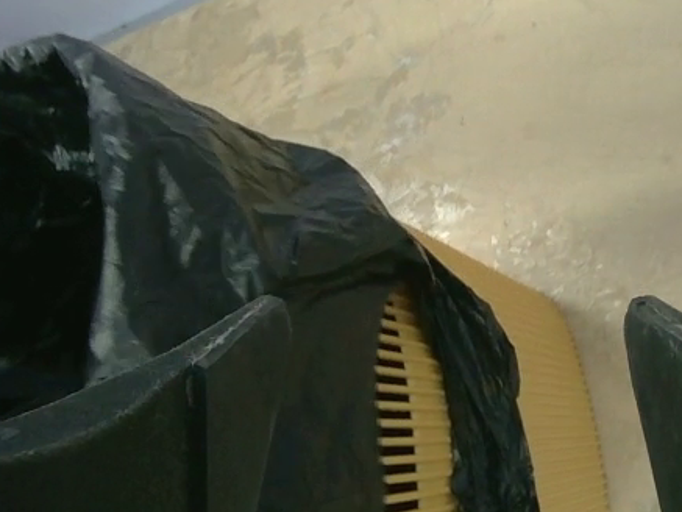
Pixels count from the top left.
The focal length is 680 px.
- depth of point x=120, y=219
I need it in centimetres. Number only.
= 16.9
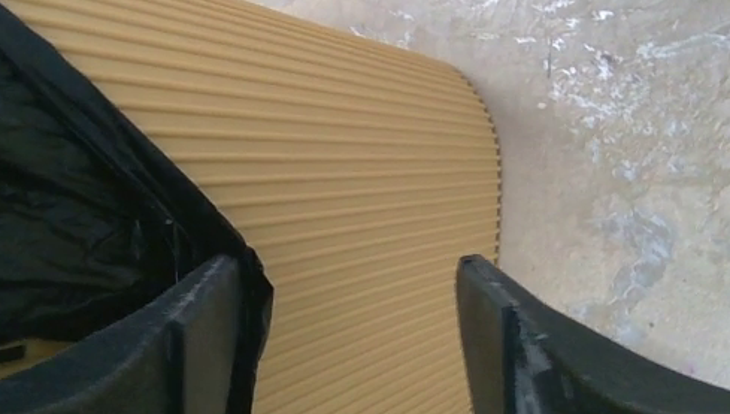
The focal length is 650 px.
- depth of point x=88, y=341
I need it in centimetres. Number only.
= 9.2
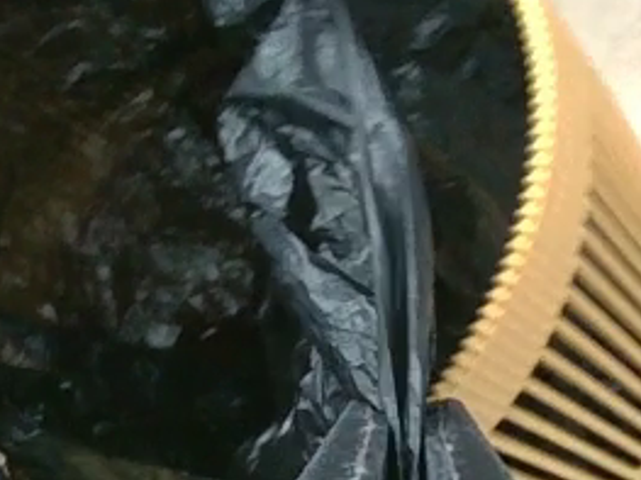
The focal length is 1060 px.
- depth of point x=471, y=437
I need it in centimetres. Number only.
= 12.3
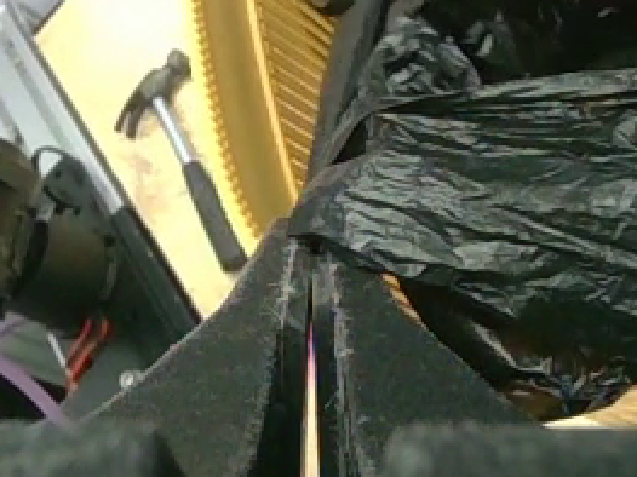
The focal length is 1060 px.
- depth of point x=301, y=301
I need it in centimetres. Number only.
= 11.1
